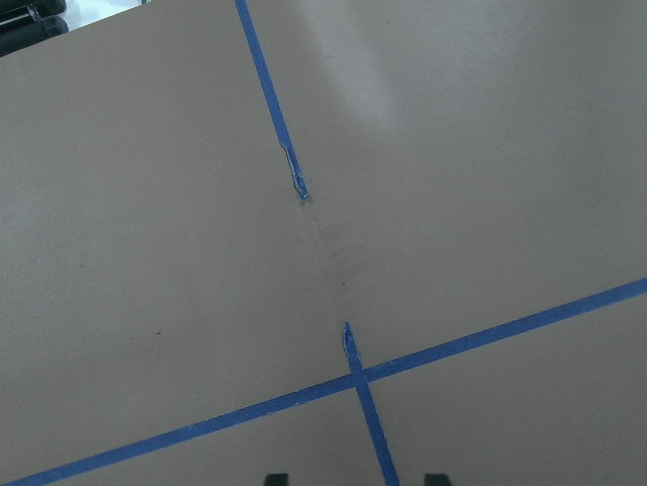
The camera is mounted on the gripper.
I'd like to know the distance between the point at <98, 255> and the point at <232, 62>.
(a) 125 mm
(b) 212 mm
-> (b) 212 mm
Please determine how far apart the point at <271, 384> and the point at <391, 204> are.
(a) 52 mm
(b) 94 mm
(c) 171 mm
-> (c) 171 mm
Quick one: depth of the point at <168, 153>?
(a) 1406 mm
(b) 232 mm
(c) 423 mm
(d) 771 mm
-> (c) 423 mm
